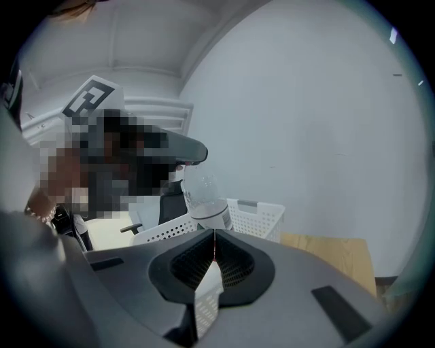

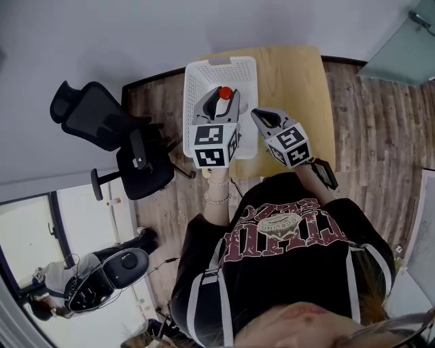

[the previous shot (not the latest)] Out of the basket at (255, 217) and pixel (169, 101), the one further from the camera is pixel (169, 101).
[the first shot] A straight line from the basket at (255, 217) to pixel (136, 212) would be 57.6 inches long.
